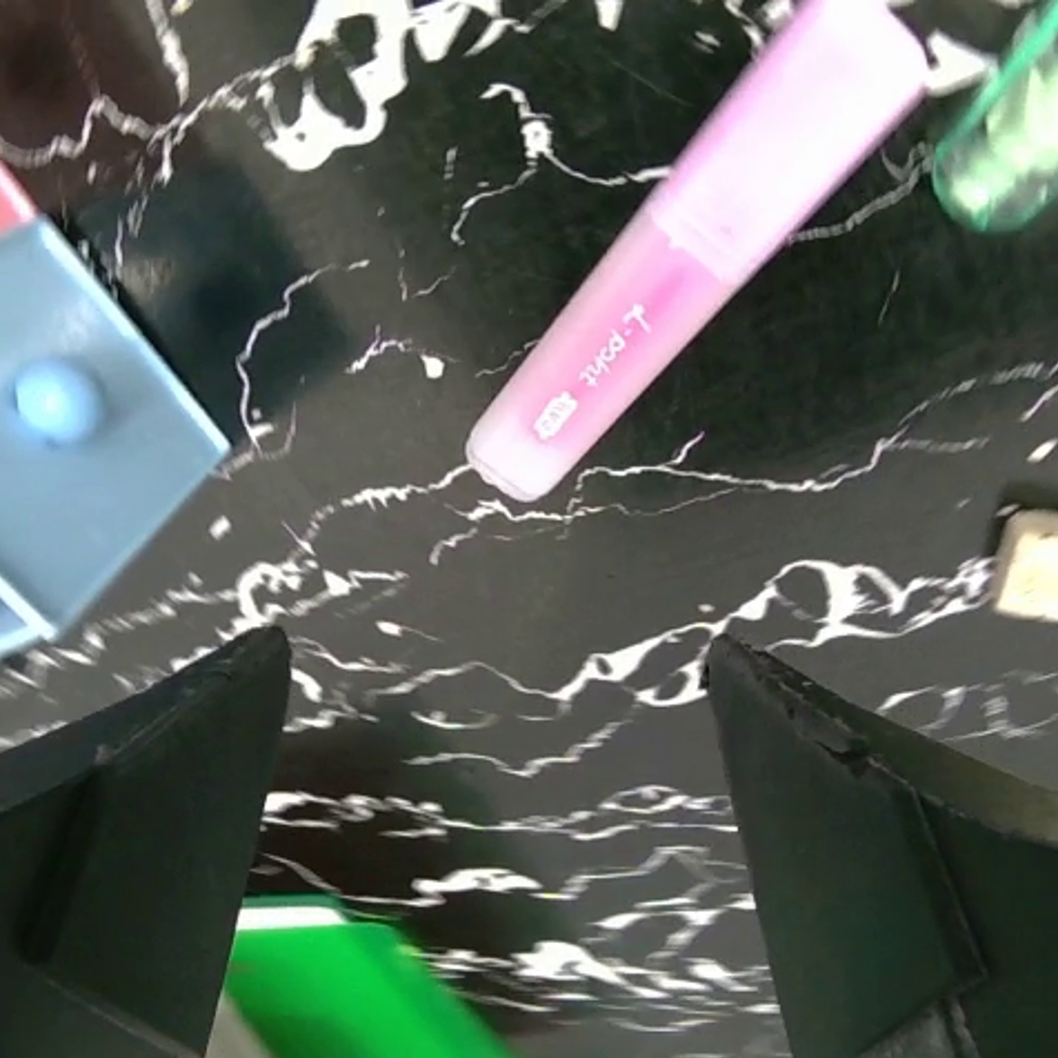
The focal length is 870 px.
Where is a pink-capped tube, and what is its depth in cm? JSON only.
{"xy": [836, 78], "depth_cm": 13.6}
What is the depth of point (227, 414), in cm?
23.5
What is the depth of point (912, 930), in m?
0.079
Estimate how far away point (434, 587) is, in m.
0.249
